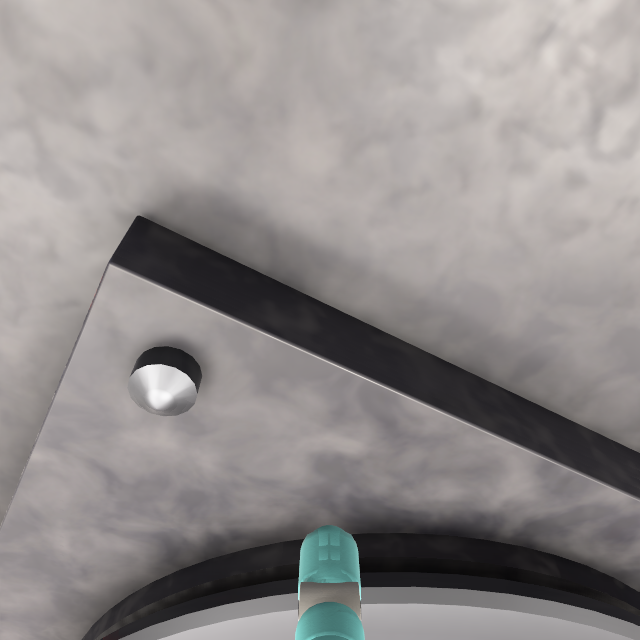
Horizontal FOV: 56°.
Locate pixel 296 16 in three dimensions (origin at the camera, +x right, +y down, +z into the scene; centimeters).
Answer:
(-1.1, -13.9, 27.3)

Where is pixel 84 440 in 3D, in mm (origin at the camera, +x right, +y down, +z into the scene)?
(-139, 71, 352)

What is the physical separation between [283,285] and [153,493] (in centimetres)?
15.8

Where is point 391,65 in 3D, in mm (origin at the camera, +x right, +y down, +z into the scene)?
(34, -121, 284)

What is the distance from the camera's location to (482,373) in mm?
392

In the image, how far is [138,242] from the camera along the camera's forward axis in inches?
12.12

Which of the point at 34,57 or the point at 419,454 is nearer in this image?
the point at 34,57

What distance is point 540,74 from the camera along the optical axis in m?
0.286

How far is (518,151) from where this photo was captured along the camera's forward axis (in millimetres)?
307

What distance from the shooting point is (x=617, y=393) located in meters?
0.401

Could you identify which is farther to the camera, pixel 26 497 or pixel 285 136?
pixel 26 497

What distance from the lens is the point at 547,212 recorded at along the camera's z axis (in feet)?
1.071

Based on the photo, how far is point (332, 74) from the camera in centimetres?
28.7

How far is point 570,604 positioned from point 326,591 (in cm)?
24.1

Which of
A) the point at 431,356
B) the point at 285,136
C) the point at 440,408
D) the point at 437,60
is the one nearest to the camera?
the point at 437,60

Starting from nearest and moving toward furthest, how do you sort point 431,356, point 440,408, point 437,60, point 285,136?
point 437,60
point 285,136
point 440,408
point 431,356

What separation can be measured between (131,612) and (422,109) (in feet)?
1.273

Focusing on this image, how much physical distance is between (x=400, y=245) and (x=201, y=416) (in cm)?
14.9

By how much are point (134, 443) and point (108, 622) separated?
18.3cm

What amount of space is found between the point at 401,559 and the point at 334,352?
15.6cm

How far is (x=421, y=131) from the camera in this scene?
0.990ft

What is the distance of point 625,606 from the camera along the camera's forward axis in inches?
16.28

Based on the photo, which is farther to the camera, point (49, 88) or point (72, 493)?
point (72, 493)
